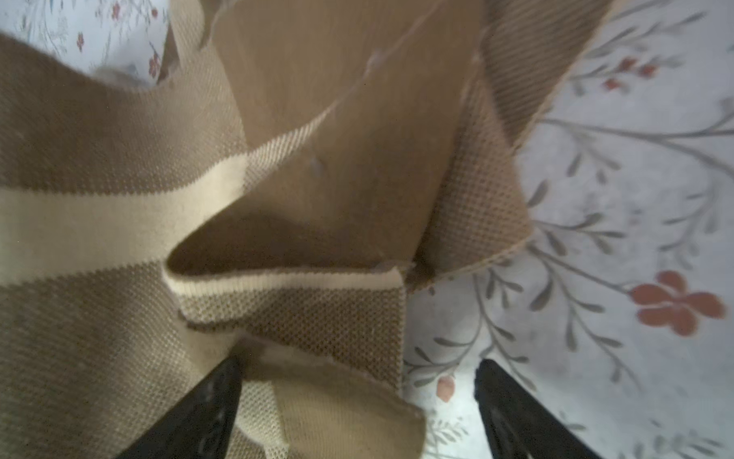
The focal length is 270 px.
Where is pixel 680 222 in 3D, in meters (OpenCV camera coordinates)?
(0.095, -0.002, 0.085)

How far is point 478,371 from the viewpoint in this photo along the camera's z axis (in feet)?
0.32

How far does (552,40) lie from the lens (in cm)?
8.5

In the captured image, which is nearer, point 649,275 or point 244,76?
point 649,275

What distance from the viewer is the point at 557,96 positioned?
96mm

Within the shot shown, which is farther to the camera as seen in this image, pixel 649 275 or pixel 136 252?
pixel 136 252

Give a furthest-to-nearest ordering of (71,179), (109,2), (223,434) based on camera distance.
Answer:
(109,2)
(71,179)
(223,434)

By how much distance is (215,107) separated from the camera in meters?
0.13

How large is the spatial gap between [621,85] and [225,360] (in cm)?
15.4

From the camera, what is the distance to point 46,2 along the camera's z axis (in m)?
0.29

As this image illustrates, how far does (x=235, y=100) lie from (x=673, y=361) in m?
0.18

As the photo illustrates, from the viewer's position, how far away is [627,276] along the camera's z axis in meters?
0.09

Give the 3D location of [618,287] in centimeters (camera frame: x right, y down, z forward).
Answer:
(8.2, 1.8, 9.2)

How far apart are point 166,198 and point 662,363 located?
0.20 m

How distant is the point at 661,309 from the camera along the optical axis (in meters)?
0.09

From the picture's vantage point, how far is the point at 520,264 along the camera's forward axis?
0.10 m

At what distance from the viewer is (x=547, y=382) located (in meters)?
0.10

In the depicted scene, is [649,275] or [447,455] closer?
[649,275]

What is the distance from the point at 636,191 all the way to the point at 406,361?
0.10 metres

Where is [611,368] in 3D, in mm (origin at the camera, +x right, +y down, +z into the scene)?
(82, 43, 95)

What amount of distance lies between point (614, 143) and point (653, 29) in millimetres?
33

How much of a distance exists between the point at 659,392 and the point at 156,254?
0.19m

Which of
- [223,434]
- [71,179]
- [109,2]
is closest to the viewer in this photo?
[223,434]
